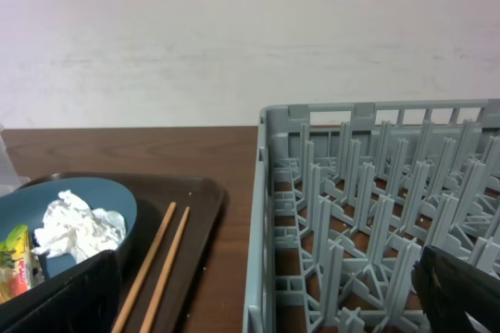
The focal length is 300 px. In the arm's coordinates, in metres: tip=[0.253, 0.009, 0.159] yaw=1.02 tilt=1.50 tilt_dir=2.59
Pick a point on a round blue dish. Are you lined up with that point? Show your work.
Round blue dish: pixel (18, 208)
Spot straight below the gripper: below the image
Error right in the image: about -0.296 m
Error up in the image: about 0.215 m
Image right, in the arm's axes = (cos(yaw), sin(yaw)) = (cos(1.02), sin(1.02)) = (0.523, 0.852)
Image up, in the arm's axes = (-sin(yaw), cos(yaw)) = (-0.852, 0.523)
Move = error right * image right + error up * image up = -0.296 * (0.523, 0.852) + 0.215 * (-0.852, 0.523) = (-0.338, -0.140) m
Target = tip + move = (0.253, 0.009) + (-0.338, -0.140) = (-0.085, -0.131) m
Length of the move = sqrt((-0.338)^2 + (-0.140)^2) = 0.366 m
Lined up (within 0.02 m)? 0.366 >= 0.02, so no
